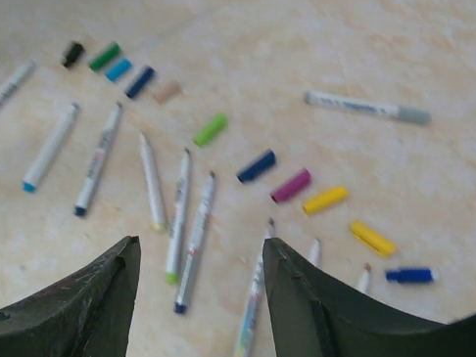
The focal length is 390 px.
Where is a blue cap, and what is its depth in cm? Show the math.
Location: (265, 161)
Edge pixels: (240, 181), (275, 154)
Size in pixels = √((275 - 240)² + (181 - 154)²) = 44 px
Physical size ≈ 4.3 cm
Depth = focal length × physical size / size in pixels = 390 × 4.3 / 44 = 38.1 cm
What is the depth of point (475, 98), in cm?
38.9
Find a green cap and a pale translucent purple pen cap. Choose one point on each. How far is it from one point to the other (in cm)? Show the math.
Green cap: pixel (214, 128), depth ≈ 38.8 cm
Pale translucent purple pen cap: pixel (301, 181), depth ≈ 35.4 cm
Difference in the image plane ≈ 9.7 cm
Depth difference = 38.8 - 35.4 = 3.4 cm
Straight-line distance = √(difference in the image plane² + depth difference²) = √(9.7² + 3.4²) = 10.3 cm
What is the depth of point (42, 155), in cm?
39.6
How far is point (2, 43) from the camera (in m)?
0.483
